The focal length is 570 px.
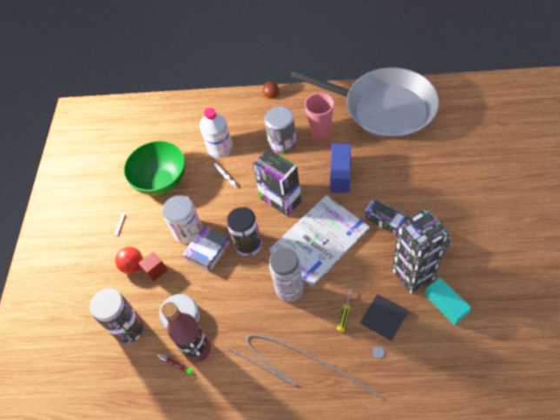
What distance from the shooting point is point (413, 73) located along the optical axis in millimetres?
1546

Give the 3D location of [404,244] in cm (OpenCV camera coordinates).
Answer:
(25.2, 7.0, 114.3)

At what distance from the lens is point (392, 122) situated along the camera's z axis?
1513 mm

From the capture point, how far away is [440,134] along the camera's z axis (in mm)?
1482

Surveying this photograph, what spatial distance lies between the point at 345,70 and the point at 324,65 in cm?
11.1

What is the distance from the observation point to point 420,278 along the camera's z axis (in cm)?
121.4

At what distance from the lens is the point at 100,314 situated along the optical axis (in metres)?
1.147

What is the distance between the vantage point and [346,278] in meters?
1.293

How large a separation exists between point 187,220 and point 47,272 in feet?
1.258

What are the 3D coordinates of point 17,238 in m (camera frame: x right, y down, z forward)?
(-1.130, 0.122, 2.449)

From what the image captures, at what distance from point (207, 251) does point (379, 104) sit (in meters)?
0.626

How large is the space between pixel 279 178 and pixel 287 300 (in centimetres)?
27.3

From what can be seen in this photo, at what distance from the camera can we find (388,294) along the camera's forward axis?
4.143 feet

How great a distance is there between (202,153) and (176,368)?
22.86 inches

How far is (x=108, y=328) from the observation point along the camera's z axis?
3.873ft

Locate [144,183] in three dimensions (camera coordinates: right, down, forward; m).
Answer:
(-0.353, -0.070, 1.487)

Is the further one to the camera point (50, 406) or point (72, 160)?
point (72, 160)

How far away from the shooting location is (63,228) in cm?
144.6

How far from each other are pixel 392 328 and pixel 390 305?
5.2 cm
